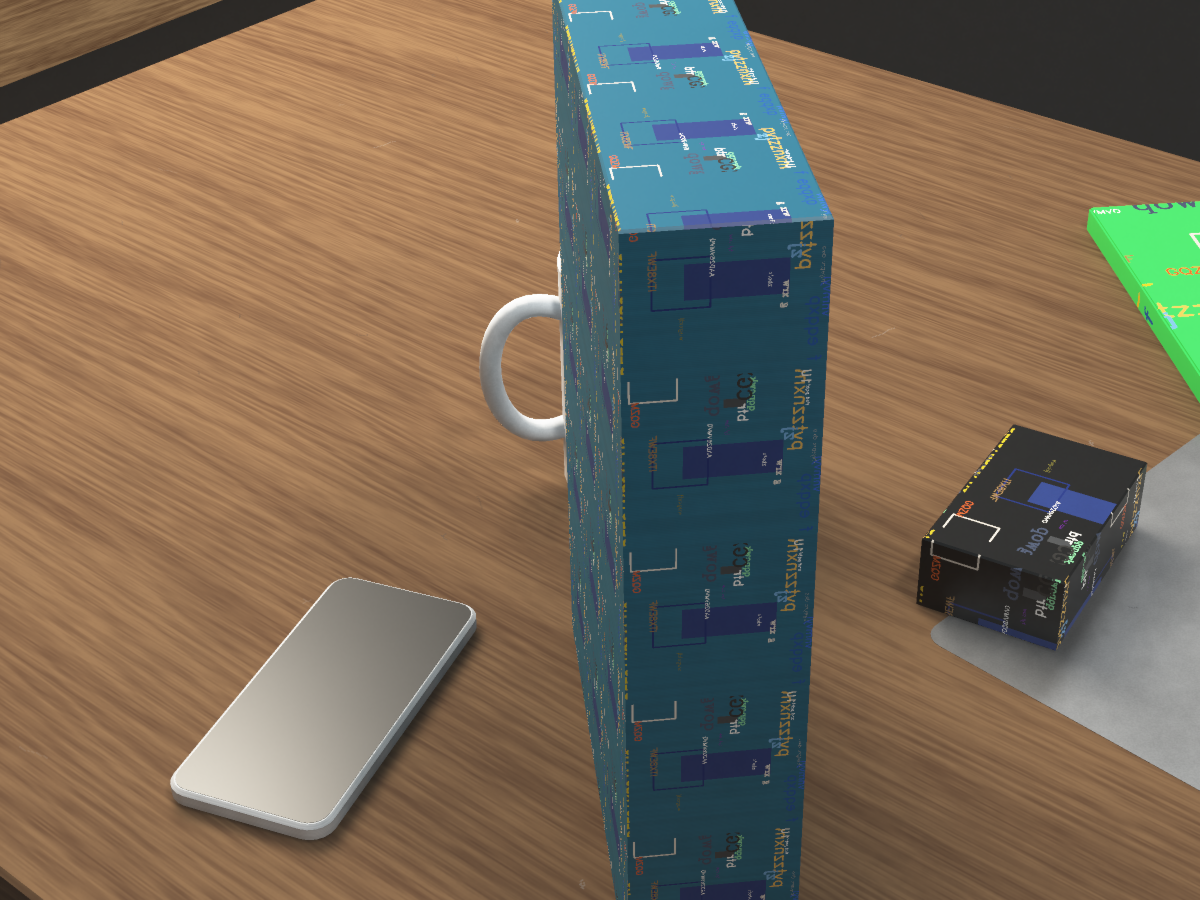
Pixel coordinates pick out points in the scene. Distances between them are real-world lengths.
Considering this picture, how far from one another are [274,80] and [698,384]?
84.2cm

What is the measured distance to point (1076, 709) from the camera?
0.79 meters

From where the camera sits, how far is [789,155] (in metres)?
0.55

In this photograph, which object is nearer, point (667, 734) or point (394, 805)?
point (667, 734)

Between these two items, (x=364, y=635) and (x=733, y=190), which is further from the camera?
(x=364, y=635)

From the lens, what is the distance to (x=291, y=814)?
735 mm

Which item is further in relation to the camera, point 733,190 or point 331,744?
point 331,744

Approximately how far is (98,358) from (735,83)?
1.731 ft

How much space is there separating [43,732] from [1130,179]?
71.1cm

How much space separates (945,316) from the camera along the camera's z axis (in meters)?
1.05

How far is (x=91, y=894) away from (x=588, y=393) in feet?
0.85

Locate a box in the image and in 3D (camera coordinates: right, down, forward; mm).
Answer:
(1031, 535), at (178, 35, 824)

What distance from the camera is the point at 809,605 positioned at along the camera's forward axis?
593 mm

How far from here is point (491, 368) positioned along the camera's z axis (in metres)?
0.89

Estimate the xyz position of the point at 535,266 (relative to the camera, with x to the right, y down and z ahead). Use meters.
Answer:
(-0.035, -0.101, 1.100)

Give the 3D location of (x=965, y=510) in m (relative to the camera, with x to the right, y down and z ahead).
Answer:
(0.153, 0.025, 0.840)

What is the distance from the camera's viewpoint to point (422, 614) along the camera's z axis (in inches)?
32.76

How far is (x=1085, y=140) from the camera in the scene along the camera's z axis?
1.22 meters
